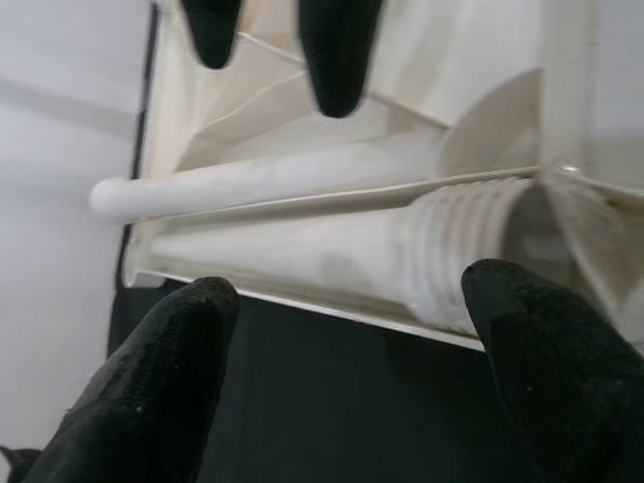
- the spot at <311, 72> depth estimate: 5 in
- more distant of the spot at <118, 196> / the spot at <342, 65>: The spot at <118, 196>
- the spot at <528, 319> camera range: 3 in
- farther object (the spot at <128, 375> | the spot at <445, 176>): The spot at <445, 176>
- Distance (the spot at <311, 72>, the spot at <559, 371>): 4 in
